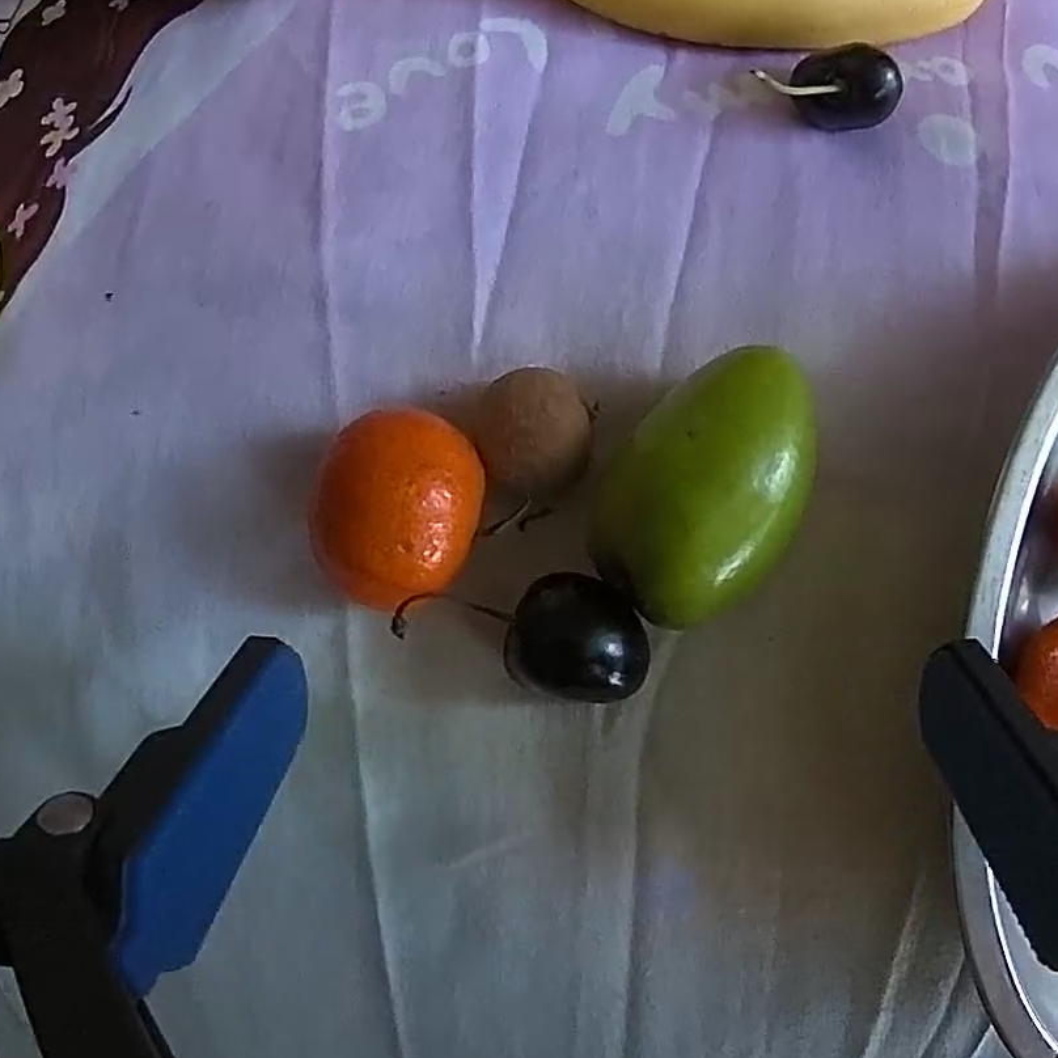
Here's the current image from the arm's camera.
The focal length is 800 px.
Q1. What's the minimum gripper opening that fits around the green fruit near <694, 510> (cm)?
A1. In reality, the green fruit near <694, 510> is 3.5 cm wide.

Q2. Longest visible extent of the green fruit near <694, 510> (cm)?
A2. The object referred to as the green fruit near <694, 510> is roughly 5.1 cm long.

Q3. Estimate the tangerine near <403, 486>'s real width, not how big it looks in the image. [cm]
A3. To grasp the tangerine near <403, 486>, the gripper must open about 2.9 cm.

Q4. In three-dimensional space, how far apart are the tangerine near <403, 486> and the green fruit near <694, 510> (cm)?
A4. The green fruit near <694, 510> lies at a distance from the tangerine near <403, 486> of about 4.9 cm.

Q5. Tell me how far into the scene the green fruit near <694, 510> sits, measured from the camera. [cm]
A5. The green fruit near <694, 510> appears at a camera distance of 13.5 cm.

